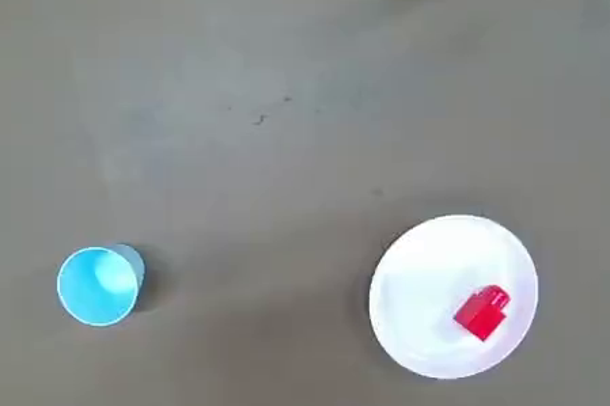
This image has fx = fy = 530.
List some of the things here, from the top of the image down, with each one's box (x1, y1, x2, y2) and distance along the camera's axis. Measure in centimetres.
1. white plate: [370, 216, 538, 379], 57.5 cm
2. blue cup: [57, 244, 145, 327], 56.6 cm
3. red plastic object: [454, 285, 509, 341], 56.2 cm

